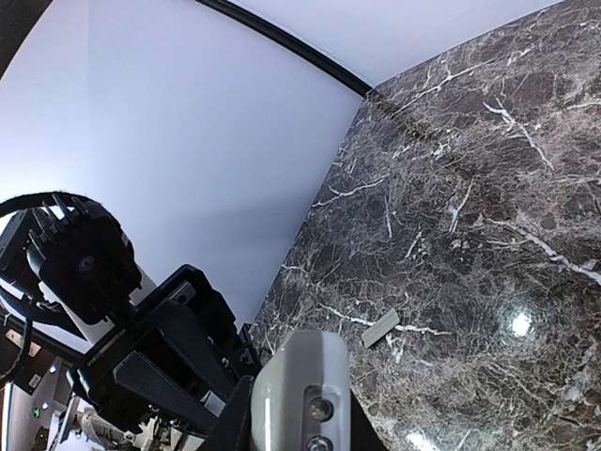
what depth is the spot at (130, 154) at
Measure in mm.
~694 mm.
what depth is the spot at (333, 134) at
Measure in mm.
~829 mm.
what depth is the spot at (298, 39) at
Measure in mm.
~766 mm.
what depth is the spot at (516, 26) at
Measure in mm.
~335 mm.
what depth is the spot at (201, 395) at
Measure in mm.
~172 mm.
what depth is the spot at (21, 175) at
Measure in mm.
~611 mm.
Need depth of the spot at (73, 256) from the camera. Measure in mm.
~97 mm.
